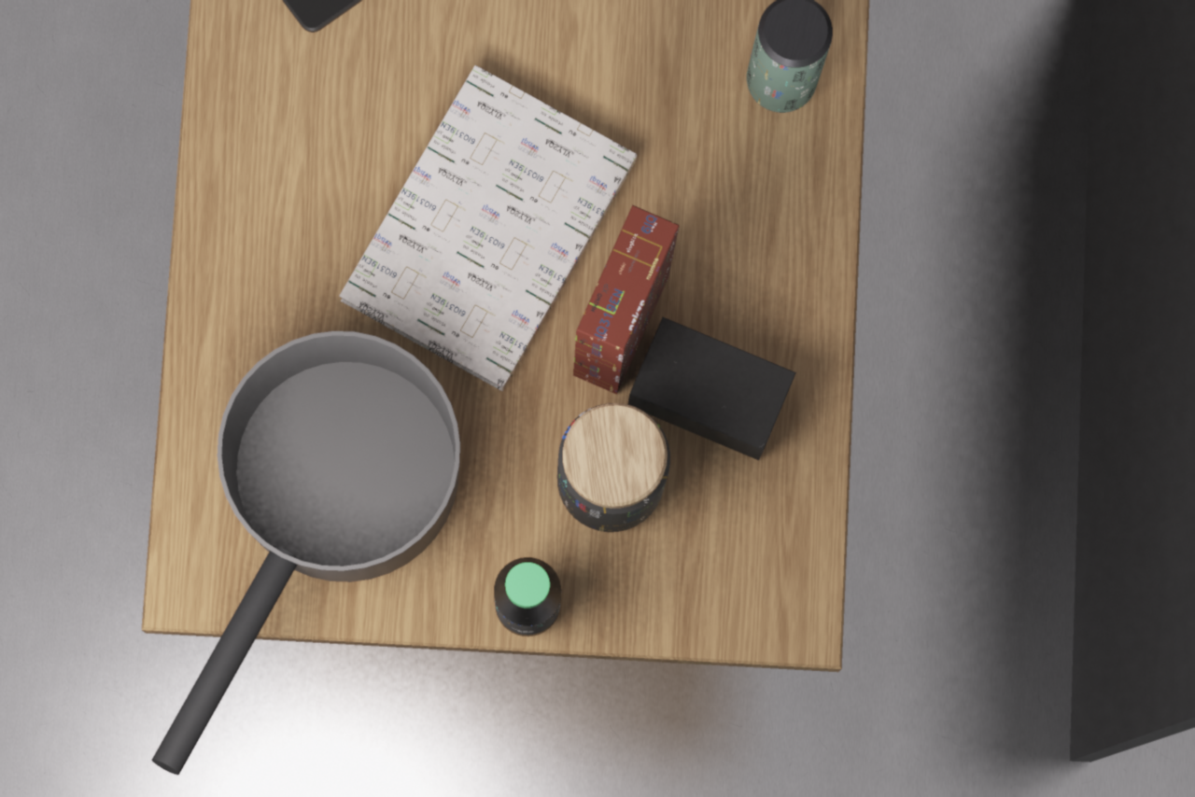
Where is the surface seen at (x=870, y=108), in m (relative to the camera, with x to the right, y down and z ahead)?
(0.266, -0.282, 3.161)

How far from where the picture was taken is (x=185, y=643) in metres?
3.06

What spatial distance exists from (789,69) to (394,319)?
341 mm

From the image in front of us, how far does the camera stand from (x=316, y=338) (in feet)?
7.52

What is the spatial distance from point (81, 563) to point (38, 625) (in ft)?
0.23

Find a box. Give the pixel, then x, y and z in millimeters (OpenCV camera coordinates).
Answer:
[710, 388], at (81, -7, 2333)

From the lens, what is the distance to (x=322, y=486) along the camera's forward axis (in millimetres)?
2363

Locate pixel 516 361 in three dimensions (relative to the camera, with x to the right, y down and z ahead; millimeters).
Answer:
(-59, -27, 2368)

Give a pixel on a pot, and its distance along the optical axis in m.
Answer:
(324, 484), 2.363 m

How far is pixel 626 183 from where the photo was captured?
2.41 metres

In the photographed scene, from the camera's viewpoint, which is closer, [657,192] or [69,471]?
[657,192]

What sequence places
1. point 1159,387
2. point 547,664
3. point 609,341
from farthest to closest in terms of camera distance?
point 547,664 → point 1159,387 → point 609,341

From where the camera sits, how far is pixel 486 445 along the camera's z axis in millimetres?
2375

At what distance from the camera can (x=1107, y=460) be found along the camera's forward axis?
2943 millimetres

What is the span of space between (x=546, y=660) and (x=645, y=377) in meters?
0.78

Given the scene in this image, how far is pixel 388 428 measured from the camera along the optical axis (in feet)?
7.78

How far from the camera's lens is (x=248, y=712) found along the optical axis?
120.12 inches

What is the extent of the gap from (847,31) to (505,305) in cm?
33.3

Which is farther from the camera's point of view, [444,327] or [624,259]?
[444,327]
